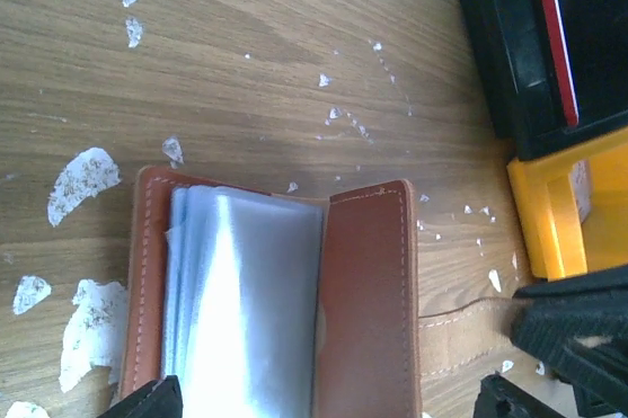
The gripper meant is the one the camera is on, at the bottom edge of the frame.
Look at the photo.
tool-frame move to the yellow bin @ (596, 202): right by 10.2 inches; down by 2.7 inches; forward by 12.7 inches
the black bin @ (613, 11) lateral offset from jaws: right by 9.1 inches
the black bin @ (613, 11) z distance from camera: 13.7 inches
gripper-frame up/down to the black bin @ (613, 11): up by 3.6 inches
